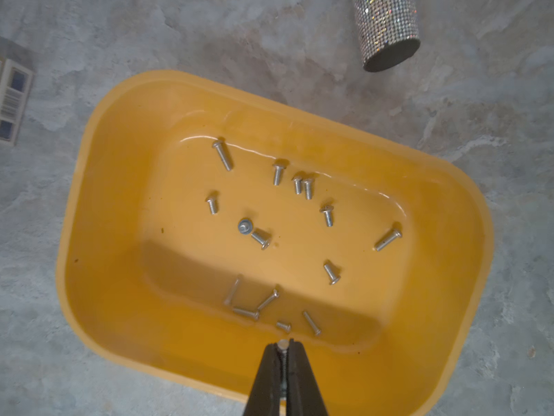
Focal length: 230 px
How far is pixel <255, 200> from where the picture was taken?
About 7.9 in.
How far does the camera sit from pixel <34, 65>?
I'd estimate 8.2 in.
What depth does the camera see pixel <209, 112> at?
I'd estimate 6.6 in.
